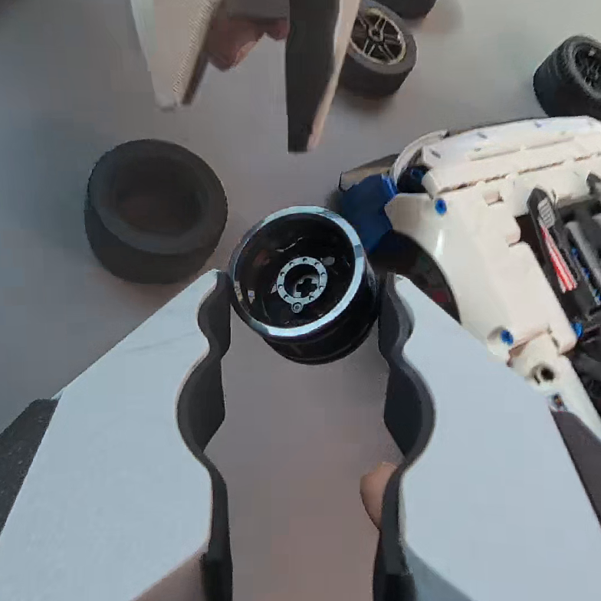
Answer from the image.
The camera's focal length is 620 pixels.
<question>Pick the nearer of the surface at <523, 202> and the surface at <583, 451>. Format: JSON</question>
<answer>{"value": "surface at <583, 451>"}</answer>
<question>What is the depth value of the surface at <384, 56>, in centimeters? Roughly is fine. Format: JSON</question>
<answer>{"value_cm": 27}</answer>
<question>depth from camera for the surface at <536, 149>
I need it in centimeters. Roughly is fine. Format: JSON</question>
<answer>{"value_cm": 23}</answer>
